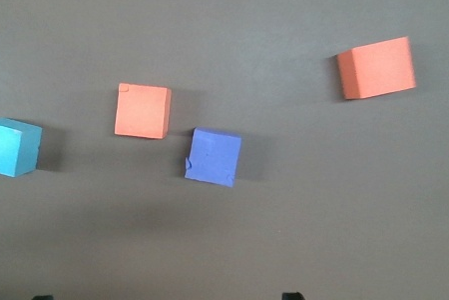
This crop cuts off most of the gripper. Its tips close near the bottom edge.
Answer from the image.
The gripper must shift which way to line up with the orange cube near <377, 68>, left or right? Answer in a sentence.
Relative to my fingers, the orange cube near <377, 68> is on my right.
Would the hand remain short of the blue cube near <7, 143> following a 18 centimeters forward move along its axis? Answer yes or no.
yes
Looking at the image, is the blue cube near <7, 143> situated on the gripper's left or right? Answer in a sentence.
For alignment with the blue cube near <7, 143>, the direction of travel is left.
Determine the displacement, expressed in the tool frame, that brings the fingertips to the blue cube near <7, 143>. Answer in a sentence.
In the end effector's own frame, reaching the blue cube near <7, 143> takes a move of 22.1 centimeters left, 4.0 centimeters up and 32.8 centimeters forward.
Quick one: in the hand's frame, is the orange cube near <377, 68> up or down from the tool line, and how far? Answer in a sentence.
The up/down move of the end effector in its own frame that lines it up with the orange cube near <377, 68> is 12.9 centimeters up.
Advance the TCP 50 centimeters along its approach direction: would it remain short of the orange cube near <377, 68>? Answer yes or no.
no
